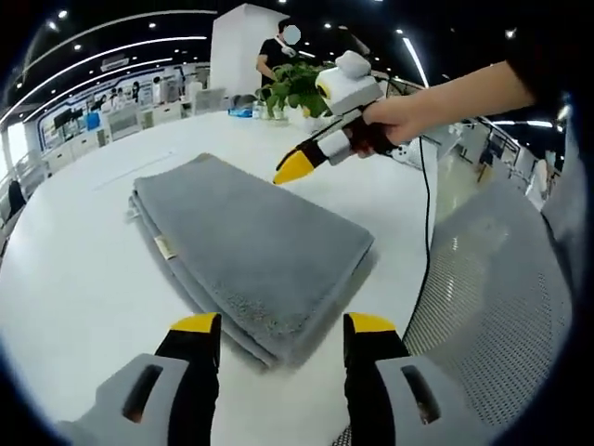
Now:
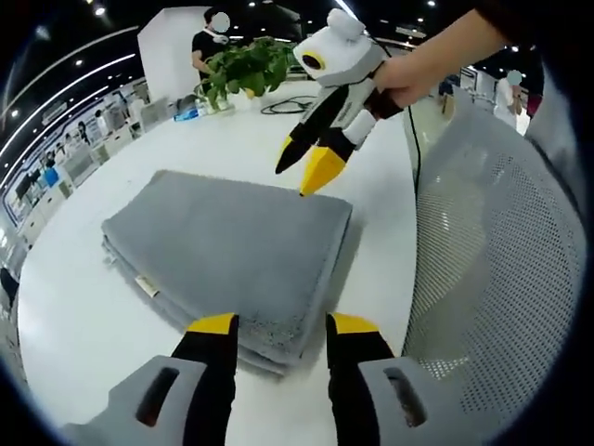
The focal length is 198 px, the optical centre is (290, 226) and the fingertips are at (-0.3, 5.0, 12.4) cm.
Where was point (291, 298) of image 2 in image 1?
[298, 299]
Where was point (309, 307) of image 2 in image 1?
[314, 311]
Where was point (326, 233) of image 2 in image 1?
[345, 254]
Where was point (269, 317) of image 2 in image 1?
[274, 308]
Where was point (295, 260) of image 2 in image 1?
[313, 267]
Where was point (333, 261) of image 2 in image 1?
[345, 280]
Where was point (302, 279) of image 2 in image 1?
[312, 285]
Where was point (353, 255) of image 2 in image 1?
[361, 283]
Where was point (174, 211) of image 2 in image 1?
[210, 192]
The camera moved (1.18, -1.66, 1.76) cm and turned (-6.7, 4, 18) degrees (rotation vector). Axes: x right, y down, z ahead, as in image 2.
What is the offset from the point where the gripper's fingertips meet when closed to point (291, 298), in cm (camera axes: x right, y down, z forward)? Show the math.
In image 1: (298, 299)
Lens distortion: small
Without the rotation = (298, 299) rotated by (6.7, -4, -18) degrees = (302, 270)
Disparity in y = 270 - 298 = -28 px
Pixels from centre = 270 - 226 = 44 px
Depth = (focal length · move down - pixels from centre · move ahead) / disparity = (198 · (-1.66) - 44 · 1.76) / (-28) = (-328.68 - 77.44) / (-28) = -406.12 / (-28) = 14.5 cm
Right of the camera ≈ 0.1 cm
Down from the camera ≈ 5.6 cm
From the fingertips = (right, down, depth) - fingertips = (0.1, 5.6, 14.5) - (-0.3, 5.0, 12.4) = (0.4, 0.6, 2.1) cm
Between the fingers? no
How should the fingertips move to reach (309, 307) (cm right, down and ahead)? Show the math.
In image 1: (314, 311)
Lens distortion: small
Without the rotation = (314, 311) rotated by (6.7, -4, -18) degrees = (320, 276)
Disparity in y = 276 - 307 = -31 px
Pixels from centre = 276 - 226 = 50 px
Depth = (focal length · move down - pixels from centre · move ahead) / disparity = (198 · (-1.66) - 50 · 1.76) / (-31) = (-328.68 - 88) / (-31) = -416.68 / (-31) = 13.4 cm
Right of the camera ≈ 1.4 cm
Down from the camera ≈ 5.9 cm
From the fingertips = (right, down, depth) - fingertips = (1.4, 5.9, 13.4) - (-0.3, 5.0, 12.4) = (1.7, 0.9, 1.0) cm
Between the fingers? maybe
